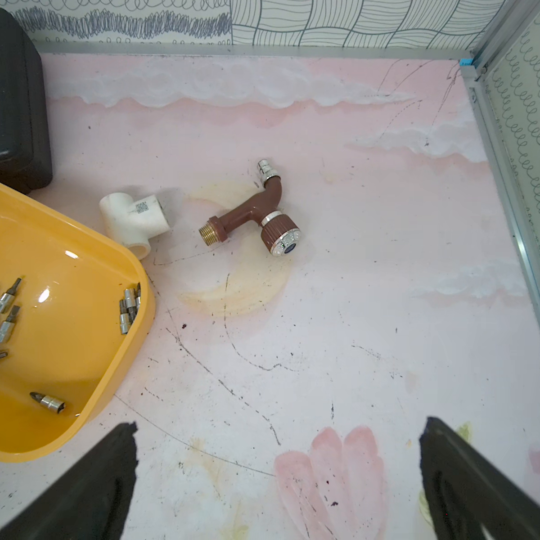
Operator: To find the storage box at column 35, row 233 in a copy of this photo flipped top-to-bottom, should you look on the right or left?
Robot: left
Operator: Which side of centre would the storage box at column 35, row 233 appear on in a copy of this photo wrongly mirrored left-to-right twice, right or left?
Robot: left
